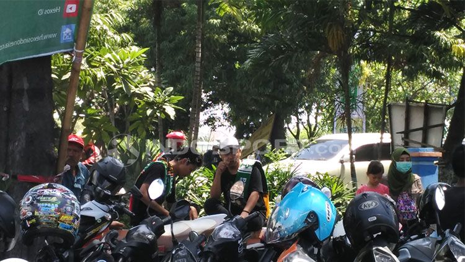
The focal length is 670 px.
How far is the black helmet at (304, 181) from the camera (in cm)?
578.1
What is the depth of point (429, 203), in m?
4.410
